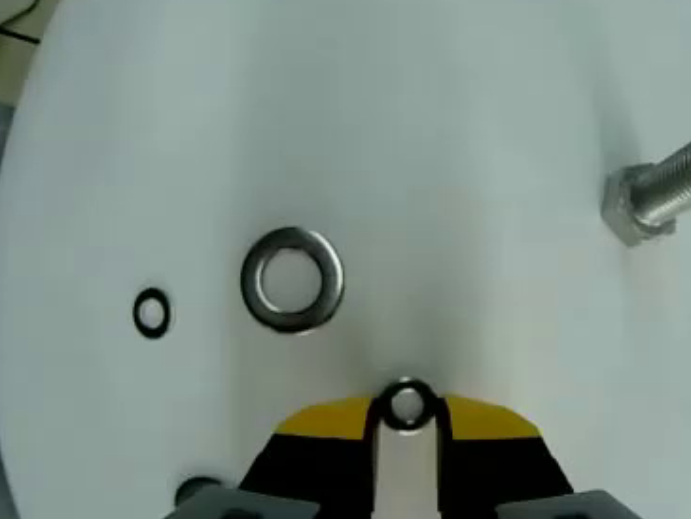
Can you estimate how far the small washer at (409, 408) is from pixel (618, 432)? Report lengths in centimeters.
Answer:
7.9 cm
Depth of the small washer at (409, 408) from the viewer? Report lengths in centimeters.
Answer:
12.3 cm
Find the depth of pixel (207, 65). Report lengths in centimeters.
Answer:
15.2 cm
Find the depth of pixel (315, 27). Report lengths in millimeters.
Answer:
149 mm
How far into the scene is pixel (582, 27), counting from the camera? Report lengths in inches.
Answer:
5.4 in
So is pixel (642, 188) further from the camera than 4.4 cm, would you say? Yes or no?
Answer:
yes
